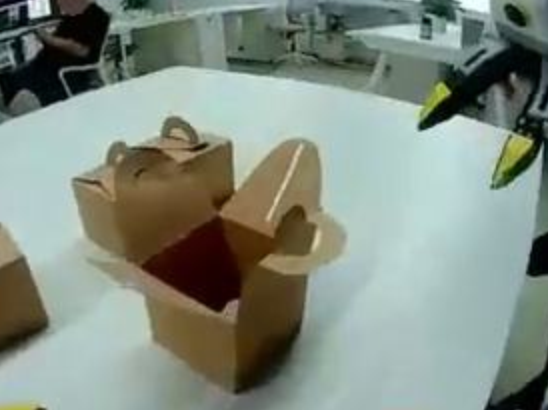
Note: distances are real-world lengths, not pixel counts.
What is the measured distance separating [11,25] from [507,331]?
3.551 m

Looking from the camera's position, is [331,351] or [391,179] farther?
[391,179]

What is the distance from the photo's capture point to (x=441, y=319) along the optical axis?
378mm

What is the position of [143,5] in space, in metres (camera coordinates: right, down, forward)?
(-1.424, -2.356, 4.363)

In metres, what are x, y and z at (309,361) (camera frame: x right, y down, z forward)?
(0.033, 0.129, 0.338)

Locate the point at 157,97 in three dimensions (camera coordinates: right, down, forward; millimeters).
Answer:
(-294, -282, 1039)

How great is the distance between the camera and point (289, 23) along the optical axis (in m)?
4.736

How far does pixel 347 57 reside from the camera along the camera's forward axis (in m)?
4.689

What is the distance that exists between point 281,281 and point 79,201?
0.290m

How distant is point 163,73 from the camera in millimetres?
1302

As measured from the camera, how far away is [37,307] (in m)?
0.341

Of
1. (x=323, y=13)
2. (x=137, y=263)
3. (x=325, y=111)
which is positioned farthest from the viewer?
(x=323, y=13)

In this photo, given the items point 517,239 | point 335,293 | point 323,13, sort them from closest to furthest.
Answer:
1. point 335,293
2. point 517,239
3. point 323,13

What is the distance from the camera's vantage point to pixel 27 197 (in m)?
0.581

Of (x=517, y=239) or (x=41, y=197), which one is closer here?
(x=517, y=239)

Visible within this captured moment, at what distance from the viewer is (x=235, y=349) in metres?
0.281

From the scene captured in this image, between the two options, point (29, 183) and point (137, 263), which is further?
point (29, 183)

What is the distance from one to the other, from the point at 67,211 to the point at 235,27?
483.3cm

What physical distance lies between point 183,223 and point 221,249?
0.164 ft

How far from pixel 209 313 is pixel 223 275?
12.6cm

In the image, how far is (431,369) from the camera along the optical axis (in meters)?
0.327

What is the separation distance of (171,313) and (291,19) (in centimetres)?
499.0

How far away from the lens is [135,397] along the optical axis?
0.970 feet
